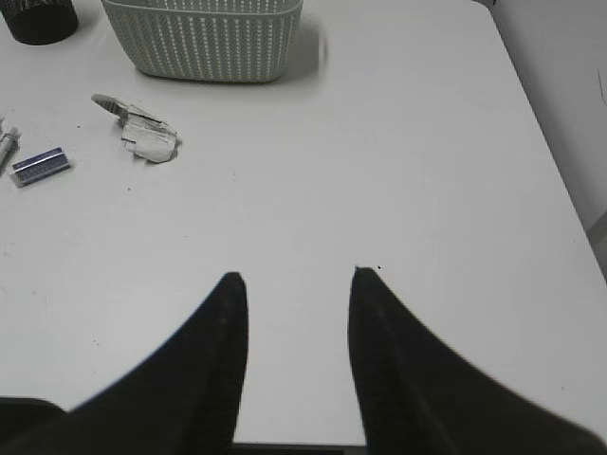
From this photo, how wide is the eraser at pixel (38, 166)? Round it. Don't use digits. Two centimetres
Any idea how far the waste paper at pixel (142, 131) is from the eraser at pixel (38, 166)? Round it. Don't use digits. Ten centimetres
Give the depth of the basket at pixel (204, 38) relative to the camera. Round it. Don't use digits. Forty-six centimetres
